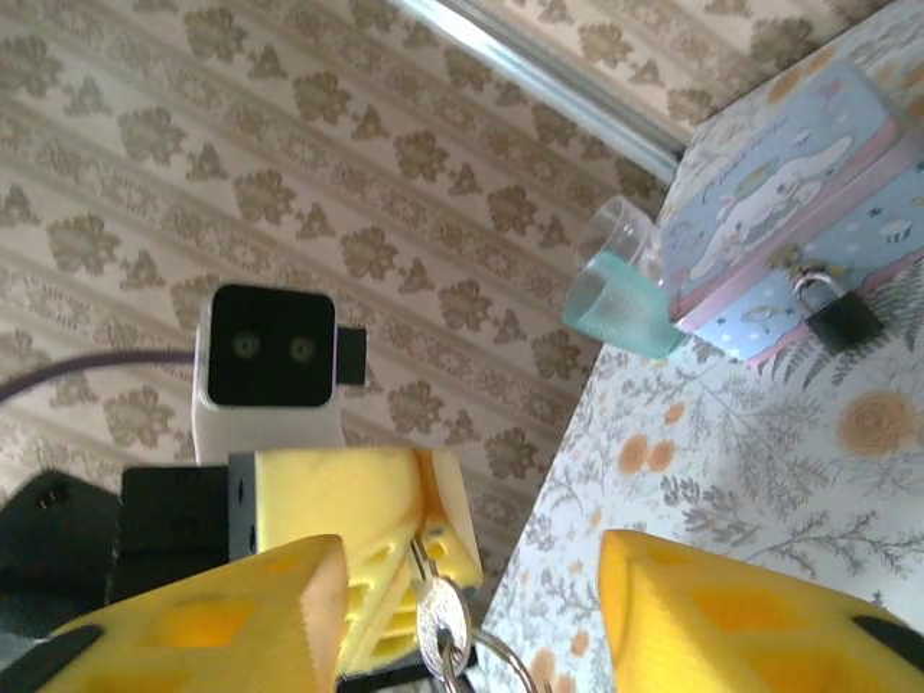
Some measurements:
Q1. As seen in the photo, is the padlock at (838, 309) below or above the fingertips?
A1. Above.

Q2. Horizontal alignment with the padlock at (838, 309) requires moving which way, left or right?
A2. Right.

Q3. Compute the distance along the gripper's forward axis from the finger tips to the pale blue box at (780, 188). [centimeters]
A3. 30.3 cm.

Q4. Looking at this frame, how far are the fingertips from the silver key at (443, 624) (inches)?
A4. 1.0 in.

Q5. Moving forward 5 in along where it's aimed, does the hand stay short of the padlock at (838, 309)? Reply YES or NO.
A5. YES.

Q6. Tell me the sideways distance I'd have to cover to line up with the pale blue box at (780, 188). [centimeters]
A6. Right: 20.6 cm.

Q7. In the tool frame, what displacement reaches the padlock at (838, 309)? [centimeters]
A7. Right: 22.8 cm, down: 5.2 cm and forward: 24.7 cm.

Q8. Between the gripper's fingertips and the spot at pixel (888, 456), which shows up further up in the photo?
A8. The spot at pixel (888, 456).

